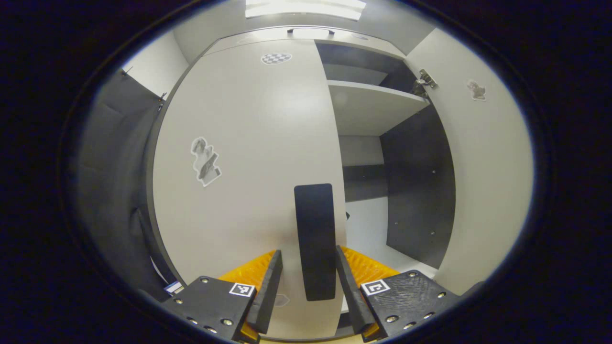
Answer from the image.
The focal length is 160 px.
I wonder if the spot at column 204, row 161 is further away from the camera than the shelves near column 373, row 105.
no
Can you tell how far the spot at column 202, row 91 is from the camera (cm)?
16.6
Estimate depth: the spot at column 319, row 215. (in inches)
4.6
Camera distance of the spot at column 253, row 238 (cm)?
14.5
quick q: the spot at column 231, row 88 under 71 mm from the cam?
no
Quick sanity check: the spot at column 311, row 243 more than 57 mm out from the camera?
yes
